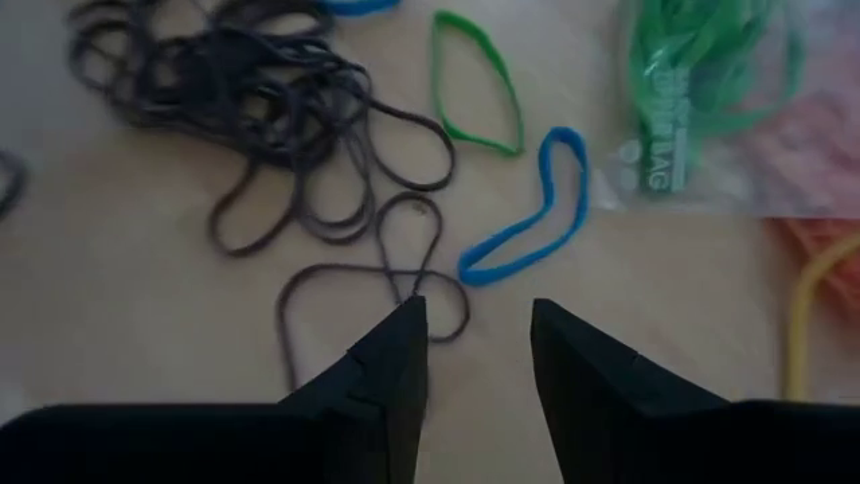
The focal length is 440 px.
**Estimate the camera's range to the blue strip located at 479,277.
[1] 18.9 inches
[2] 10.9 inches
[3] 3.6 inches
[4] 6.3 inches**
4

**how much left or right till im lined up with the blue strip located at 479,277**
right 0.2 inches

